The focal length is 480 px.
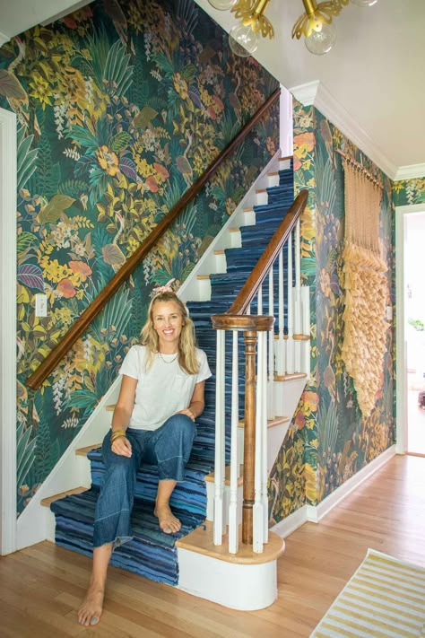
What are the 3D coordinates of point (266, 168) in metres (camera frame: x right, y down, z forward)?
(0.50, -1.38, 4.43)

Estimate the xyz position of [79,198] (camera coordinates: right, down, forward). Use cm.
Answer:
(-70, -63, 255)

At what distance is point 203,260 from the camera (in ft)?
11.7

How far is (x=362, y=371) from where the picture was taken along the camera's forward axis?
321cm

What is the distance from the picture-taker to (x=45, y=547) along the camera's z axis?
2238 mm

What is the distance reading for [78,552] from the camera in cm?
219

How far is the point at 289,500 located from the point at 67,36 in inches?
104

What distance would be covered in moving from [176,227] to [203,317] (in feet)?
2.13

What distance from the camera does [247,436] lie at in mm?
1812

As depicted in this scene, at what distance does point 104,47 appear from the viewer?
2.72m

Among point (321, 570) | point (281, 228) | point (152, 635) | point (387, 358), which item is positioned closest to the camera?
point (152, 635)

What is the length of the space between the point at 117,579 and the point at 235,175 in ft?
10.1

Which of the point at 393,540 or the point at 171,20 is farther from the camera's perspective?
the point at 171,20

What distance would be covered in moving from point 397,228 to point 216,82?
6.37 feet

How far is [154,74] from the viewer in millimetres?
3117

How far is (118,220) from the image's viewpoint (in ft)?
9.22

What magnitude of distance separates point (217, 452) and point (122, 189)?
5.60 feet

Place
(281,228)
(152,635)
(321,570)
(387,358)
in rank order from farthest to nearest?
(387,358) → (281,228) → (321,570) → (152,635)

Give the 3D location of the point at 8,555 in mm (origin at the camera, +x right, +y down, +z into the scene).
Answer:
(-903, 1047, 2145)

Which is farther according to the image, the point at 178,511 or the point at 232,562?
the point at 178,511

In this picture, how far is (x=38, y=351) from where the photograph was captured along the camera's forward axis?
7.64ft

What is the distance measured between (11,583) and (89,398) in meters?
0.94

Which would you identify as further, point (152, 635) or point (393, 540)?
point (393, 540)
